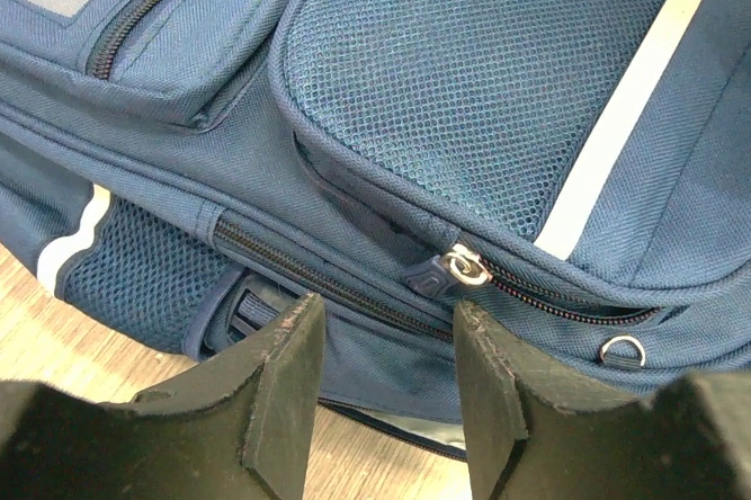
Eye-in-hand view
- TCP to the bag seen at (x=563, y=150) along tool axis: 26 mm.
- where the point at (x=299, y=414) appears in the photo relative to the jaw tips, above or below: Below.
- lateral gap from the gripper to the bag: 49 mm to the right.
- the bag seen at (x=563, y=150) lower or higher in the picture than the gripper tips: Higher.
